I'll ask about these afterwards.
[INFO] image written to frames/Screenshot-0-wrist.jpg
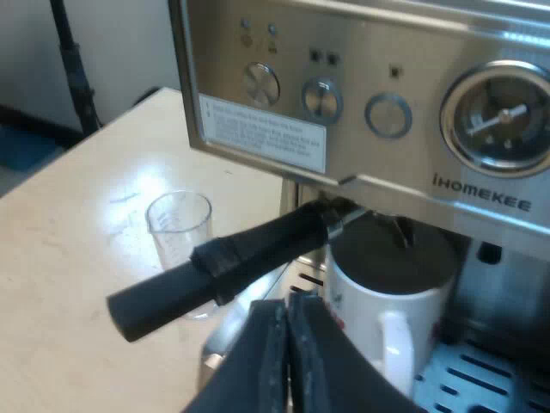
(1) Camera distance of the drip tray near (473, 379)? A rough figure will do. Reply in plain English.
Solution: Estimated at 0.37 meters.
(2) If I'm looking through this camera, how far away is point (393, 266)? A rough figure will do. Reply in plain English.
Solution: 0.32 meters from the camera.
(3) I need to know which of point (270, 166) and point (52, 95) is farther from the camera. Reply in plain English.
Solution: It would be point (52, 95).
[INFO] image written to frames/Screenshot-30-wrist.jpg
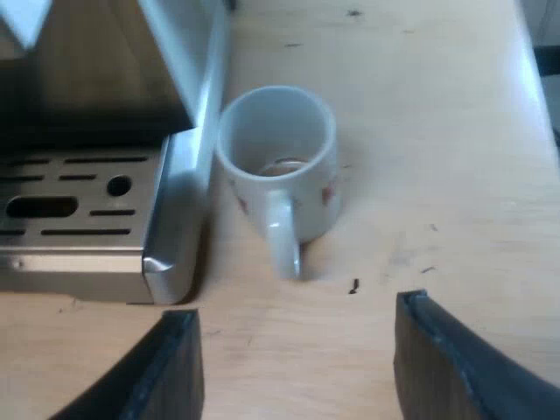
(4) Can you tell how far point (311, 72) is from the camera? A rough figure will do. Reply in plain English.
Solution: It's 0.51 meters away.
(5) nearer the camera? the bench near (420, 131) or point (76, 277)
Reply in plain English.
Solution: The nearer one is point (76, 277).
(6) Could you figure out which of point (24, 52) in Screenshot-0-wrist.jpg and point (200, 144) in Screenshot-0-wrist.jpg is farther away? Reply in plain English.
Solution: That would be point (24, 52) in Screenshot-0-wrist.jpg.
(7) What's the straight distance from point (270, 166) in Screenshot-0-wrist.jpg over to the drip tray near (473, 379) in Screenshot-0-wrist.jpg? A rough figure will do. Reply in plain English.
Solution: ~0.22 meters
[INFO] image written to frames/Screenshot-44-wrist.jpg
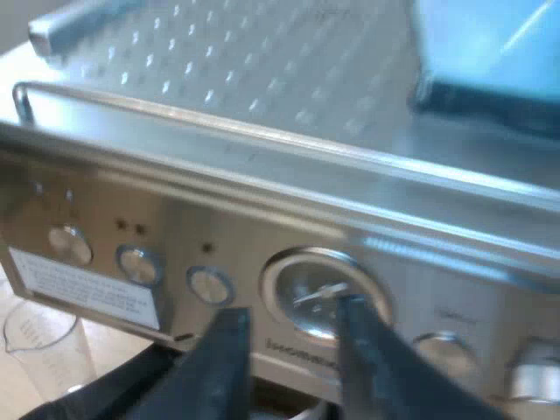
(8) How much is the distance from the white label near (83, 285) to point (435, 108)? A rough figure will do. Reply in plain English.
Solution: Looks like 0.16 meters.
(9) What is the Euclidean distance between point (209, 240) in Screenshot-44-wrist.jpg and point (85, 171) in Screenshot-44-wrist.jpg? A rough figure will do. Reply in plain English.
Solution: Just about 0.05 meters.
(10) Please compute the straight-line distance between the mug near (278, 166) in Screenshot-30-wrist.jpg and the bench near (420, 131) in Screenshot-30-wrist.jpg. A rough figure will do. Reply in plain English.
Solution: Around 0.13 meters.
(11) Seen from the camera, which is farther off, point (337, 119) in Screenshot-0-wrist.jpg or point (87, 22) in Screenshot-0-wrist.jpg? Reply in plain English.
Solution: Farther: point (87, 22) in Screenshot-0-wrist.jpg
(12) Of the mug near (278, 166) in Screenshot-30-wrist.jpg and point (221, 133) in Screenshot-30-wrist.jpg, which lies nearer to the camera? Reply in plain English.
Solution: Point (221, 133) in Screenshot-30-wrist.jpg is closest.
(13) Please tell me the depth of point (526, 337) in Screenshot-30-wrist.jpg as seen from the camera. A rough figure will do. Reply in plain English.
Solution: 0.37 meters, roughly.
